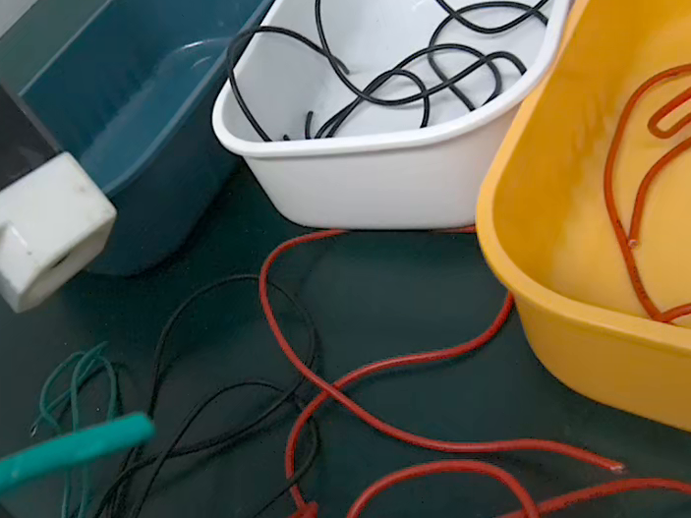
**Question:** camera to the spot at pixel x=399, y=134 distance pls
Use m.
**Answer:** 0.273 metres

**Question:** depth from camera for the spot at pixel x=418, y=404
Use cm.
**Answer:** 27.1 centimetres

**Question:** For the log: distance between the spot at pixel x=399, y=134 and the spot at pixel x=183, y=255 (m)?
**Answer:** 0.157 metres

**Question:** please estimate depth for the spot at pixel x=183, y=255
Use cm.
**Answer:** 37.2 centimetres

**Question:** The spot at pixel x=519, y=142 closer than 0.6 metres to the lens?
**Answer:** yes

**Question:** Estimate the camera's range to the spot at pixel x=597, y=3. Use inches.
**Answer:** 11.9 inches

